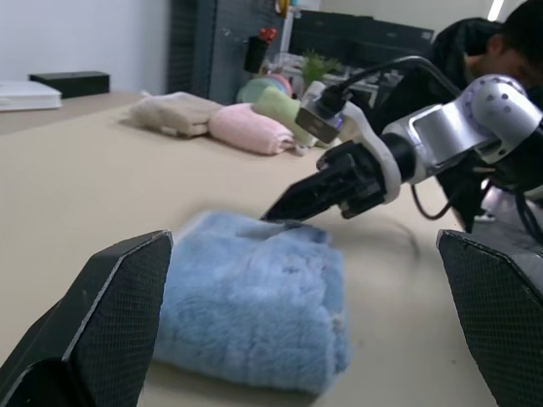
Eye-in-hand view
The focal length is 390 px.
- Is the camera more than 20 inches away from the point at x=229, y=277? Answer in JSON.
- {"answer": false}
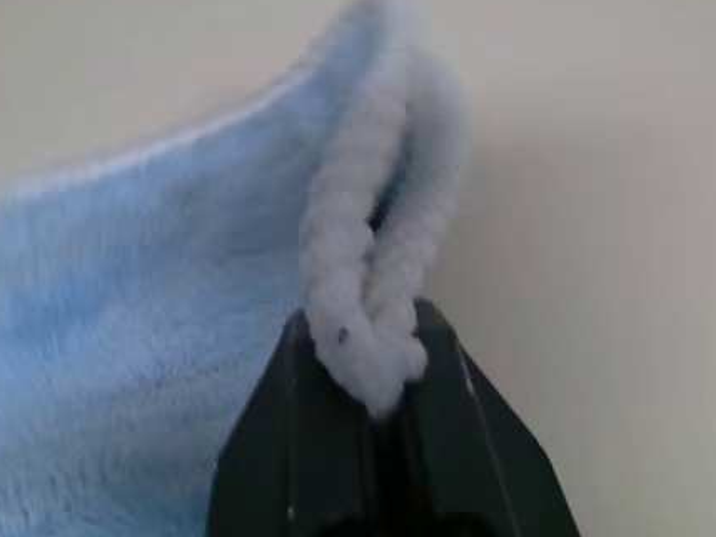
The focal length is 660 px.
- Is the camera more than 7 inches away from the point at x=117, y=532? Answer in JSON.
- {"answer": false}
